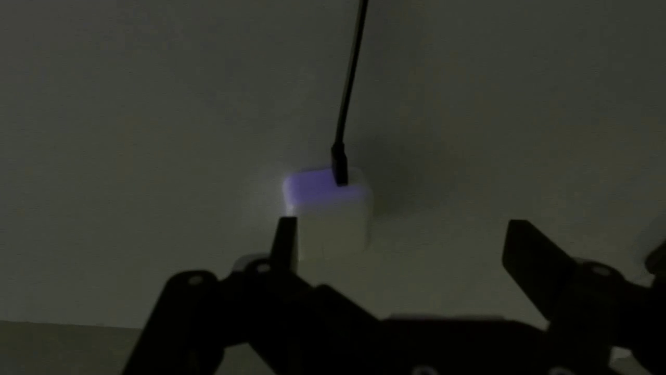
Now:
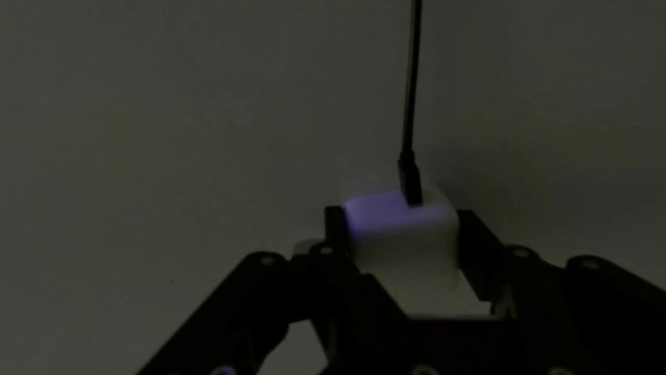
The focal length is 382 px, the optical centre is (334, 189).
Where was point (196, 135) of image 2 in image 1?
[239, 95]
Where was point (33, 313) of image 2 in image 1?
[88, 260]
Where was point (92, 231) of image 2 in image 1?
[144, 184]
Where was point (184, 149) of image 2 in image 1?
[228, 108]
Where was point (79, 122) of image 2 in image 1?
[134, 88]
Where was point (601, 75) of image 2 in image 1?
[569, 31]
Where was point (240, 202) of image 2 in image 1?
[275, 151]
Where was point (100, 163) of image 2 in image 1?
[152, 124]
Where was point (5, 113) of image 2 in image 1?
[64, 83]
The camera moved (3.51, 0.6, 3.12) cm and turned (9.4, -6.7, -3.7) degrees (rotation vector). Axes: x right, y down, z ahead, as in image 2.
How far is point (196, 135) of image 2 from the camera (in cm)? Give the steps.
Same point in image 1: (239, 95)
Lens distortion: small
With the camera's turn undone = (239, 95) rotated by (-9.4, 6.7, 3.7) degrees = (291, 157)
Shift in x = 291 - 196 = 95 px
Pixels from centre = 291 - 334 = -43 px
Depth = (focal length * move right - pixels from centre * move ahead) / shift = (382 * 3.51 - (-43) * 3.12) / 95 = (1340.82 - (-134.16)) / 95 = 1474.98 / 95 = 15.5 cm
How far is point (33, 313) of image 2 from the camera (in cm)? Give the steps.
Same point in image 1: (88, 260)
Lens distortion: small
With the camera's turn undone = (88, 260) rotated by (-9.4, 6.7, 3.7) degrees = (133, 306)
Shift in x = 133 - 33 = 100 px
Pixels from centre = 133 - 334 = -201 px
Depth = (focal length * move right - pixels from centre * move ahead) / shift = (382 * 3.51 - (-201) * 3.12) / 100 = (1340.82 - (-627.12)) / 100 = 1967.94 / 100 = 19.7 cm
